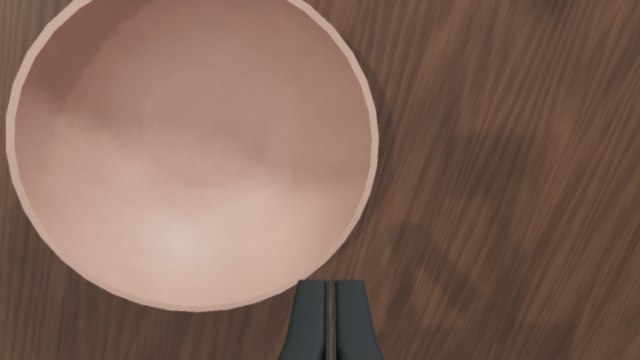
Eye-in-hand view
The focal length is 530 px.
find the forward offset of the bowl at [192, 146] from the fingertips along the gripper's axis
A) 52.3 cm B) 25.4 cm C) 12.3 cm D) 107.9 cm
C
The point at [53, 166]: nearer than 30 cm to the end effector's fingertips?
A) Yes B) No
A
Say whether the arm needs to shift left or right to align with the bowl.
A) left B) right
A
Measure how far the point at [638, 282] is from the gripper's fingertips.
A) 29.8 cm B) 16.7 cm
A
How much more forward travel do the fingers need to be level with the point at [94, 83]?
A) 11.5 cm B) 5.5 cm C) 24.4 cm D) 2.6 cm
A
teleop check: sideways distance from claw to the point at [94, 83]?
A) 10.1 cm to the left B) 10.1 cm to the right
A
